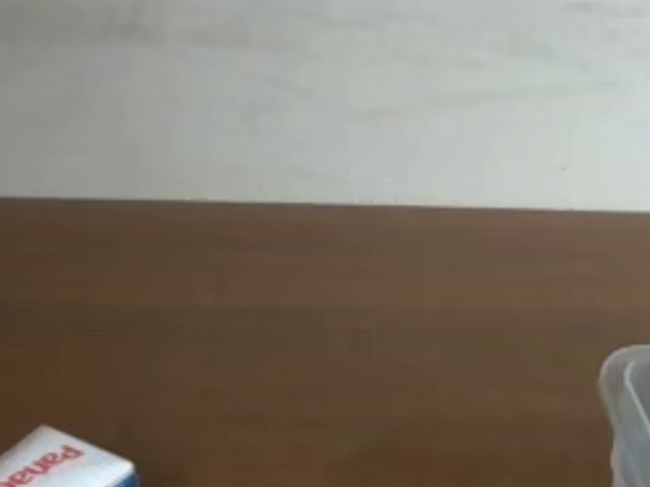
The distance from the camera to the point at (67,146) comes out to 0.65 m.
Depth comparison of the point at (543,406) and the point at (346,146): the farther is the point at (346,146).
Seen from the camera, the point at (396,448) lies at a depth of 0.39 m.
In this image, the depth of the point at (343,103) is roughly 0.62 m.
